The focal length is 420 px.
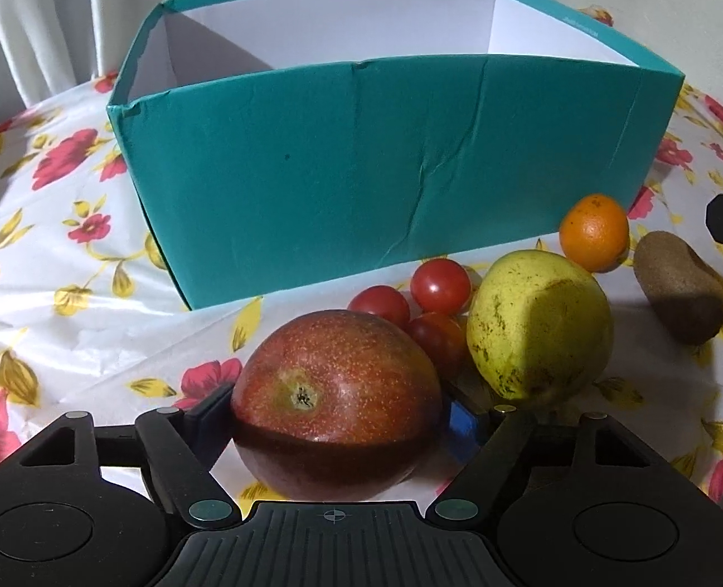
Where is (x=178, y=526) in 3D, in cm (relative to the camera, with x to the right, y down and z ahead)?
(-3.0, 4.0, 5.8)

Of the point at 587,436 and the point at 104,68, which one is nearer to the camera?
the point at 587,436

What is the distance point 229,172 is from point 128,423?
11.0cm

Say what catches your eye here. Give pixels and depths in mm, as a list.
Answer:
- round red apple [332,395]: 104 mm
- teal cardboard box [332,166]: 141 mm

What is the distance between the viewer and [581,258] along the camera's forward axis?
7.67 inches

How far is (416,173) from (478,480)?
118mm

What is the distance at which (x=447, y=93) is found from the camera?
131 mm

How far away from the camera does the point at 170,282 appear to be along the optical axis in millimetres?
195

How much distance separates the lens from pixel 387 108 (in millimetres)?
129

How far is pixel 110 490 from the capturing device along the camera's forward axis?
0.192ft

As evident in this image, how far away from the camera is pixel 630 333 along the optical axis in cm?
18.2

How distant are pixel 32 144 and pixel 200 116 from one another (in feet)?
1.14

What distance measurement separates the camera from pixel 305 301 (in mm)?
186

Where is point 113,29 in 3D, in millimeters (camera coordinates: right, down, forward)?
(-257, -282, 318)

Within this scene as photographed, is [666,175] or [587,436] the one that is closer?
[587,436]

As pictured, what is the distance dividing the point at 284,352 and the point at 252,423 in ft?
0.07

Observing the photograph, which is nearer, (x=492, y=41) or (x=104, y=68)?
(x=492, y=41)

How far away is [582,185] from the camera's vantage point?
0.645 feet
